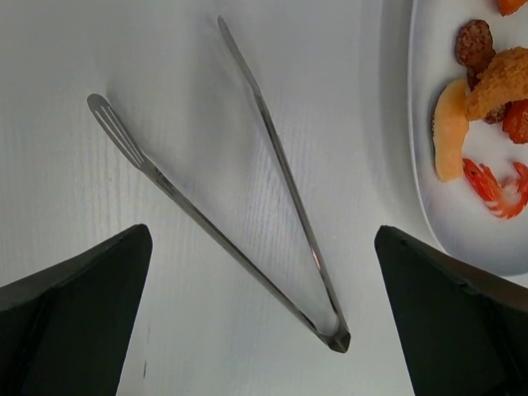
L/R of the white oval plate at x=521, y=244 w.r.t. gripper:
Right.
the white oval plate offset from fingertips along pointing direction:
9.4 cm.
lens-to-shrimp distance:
32.0 cm.
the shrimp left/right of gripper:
Right.
